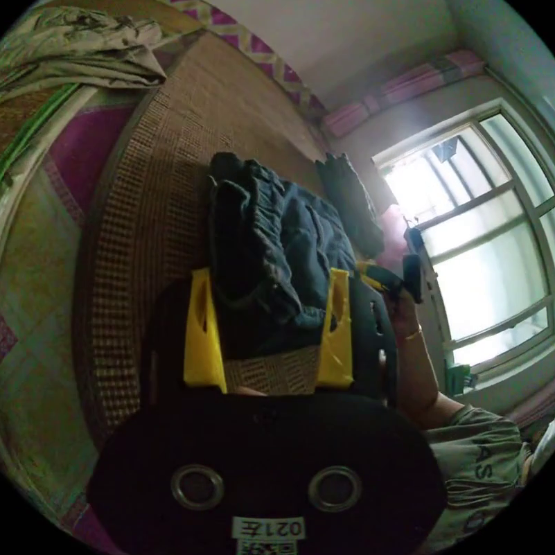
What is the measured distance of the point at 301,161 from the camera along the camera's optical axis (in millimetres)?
605

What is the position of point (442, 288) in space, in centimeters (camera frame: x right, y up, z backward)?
(124.7, -10.4, -117.4)

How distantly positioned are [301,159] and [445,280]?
1.379 meters

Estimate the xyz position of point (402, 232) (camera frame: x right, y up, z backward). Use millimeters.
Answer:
(791, 274, -1073)

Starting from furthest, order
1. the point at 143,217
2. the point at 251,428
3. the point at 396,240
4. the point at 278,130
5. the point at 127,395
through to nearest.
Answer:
the point at 396,240, the point at 278,130, the point at 143,217, the point at 127,395, the point at 251,428

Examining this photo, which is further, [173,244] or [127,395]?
[173,244]

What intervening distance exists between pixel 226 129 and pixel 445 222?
1.615 metres

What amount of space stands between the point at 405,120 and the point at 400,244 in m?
1.233

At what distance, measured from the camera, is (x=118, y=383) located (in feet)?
0.336

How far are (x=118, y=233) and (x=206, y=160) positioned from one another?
179 millimetres

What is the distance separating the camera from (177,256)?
17.8cm

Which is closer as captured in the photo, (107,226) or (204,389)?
(204,389)

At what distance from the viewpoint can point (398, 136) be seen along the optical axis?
1.242m

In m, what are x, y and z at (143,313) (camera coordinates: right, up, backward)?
(-0.109, -0.031, -0.137)

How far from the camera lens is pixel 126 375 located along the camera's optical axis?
110mm

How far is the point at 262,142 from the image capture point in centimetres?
41.1

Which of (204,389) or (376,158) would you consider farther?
(376,158)

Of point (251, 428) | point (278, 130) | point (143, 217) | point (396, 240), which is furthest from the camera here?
point (396, 240)

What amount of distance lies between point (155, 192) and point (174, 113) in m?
0.167

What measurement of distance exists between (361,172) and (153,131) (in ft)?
5.709

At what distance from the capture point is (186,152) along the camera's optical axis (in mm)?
218

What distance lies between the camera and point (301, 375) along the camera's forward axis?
268 mm

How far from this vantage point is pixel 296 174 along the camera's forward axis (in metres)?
0.502
